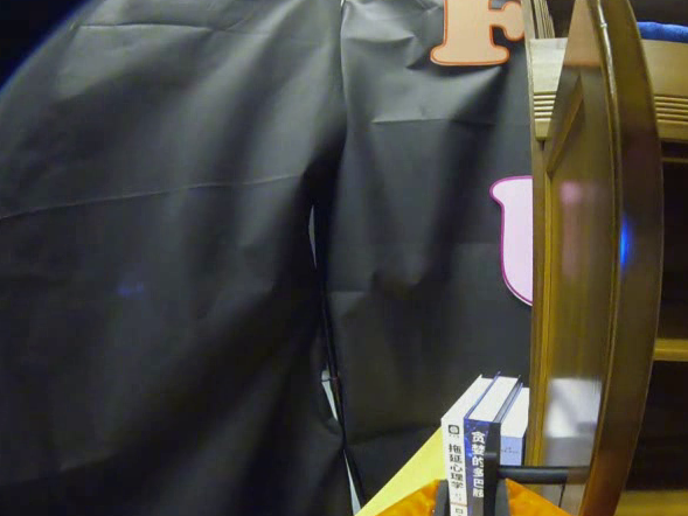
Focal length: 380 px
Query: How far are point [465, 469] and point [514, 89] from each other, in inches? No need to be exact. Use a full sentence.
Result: The distance separating point [465, 469] and point [514, 89] is roughly 32 in.
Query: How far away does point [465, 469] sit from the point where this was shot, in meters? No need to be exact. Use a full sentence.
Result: Point [465, 469] is at a depth of 0.38 m.
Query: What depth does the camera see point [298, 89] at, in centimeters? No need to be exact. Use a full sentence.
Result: Along the camera's viewing axis, point [298, 89] is 65 cm out.
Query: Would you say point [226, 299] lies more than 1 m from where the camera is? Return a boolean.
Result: False
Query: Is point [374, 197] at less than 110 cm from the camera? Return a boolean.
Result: True
